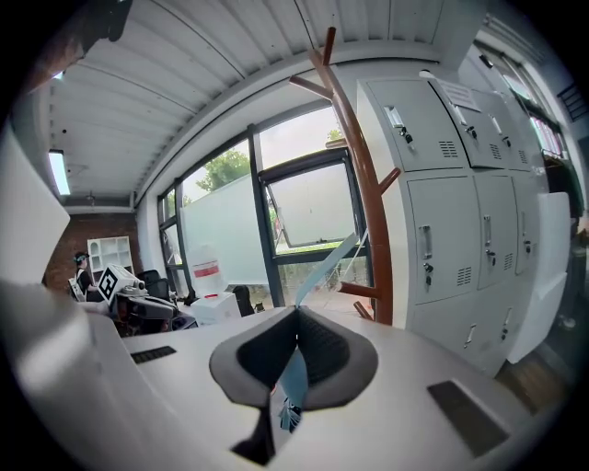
distance from camera to point 282,250: 4.8 feet.
depth of point 177,209: 6.4 feet.
point 227,166 depth (from camera): 5.3 feet.
measured depth of point 290,171: 4.2 feet.
estimated 3D distance, point 338,217 to point 282,250: 2.2 feet.
